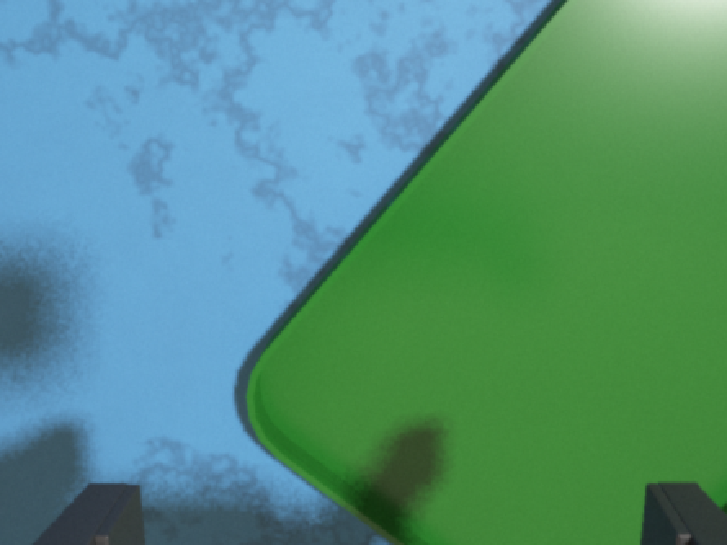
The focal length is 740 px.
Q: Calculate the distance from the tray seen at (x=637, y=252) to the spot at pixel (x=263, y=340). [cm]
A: Approximately 11.9 centimetres.
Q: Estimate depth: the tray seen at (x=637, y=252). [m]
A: Roughly 0.218 metres.
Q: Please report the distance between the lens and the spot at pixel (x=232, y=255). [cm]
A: That's 22.8 centimetres.
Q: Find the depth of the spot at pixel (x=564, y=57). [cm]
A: Around 20.4 centimetres.
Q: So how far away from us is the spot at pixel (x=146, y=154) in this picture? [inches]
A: 8.7 inches, roughly.
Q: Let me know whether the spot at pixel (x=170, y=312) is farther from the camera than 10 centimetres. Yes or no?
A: yes
